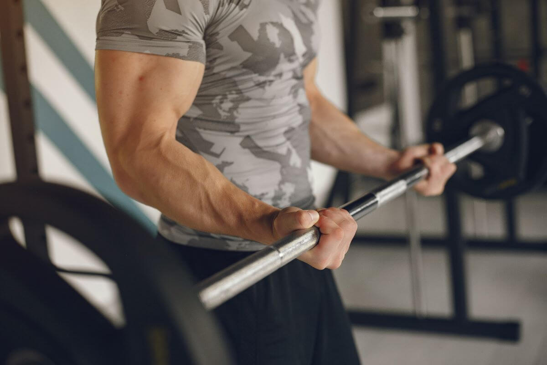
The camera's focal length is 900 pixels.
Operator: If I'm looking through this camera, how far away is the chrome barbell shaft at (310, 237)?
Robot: 163.5 cm.
